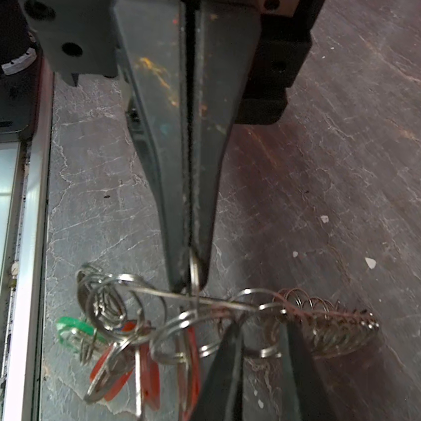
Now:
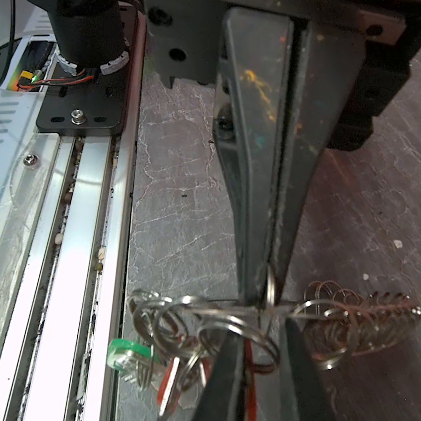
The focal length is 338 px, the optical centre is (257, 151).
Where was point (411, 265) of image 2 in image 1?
[337, 237]
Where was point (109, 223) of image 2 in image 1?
[23, 235]
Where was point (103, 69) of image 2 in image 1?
[5, 69]
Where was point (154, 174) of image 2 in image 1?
[72, 178]
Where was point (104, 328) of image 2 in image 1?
[21, 349]
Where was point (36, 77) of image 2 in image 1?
out of view
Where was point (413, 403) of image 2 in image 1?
[341, 365]
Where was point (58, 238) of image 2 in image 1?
out of view
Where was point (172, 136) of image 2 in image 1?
[91, 136]
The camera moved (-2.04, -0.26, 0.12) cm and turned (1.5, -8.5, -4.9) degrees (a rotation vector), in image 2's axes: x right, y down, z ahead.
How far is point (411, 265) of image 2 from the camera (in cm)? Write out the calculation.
Match in image 1: (337, 237)
Lens distortion: small, but non-square pixels can throw off triangulation
Estimated depth ≈ 26.6 cm
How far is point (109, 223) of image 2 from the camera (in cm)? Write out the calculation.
Match in image 1: (23, 235)
Lens distortion: small, but non-square pixels can throw off triangulation
Estimated depth ≈ 25.4 cm
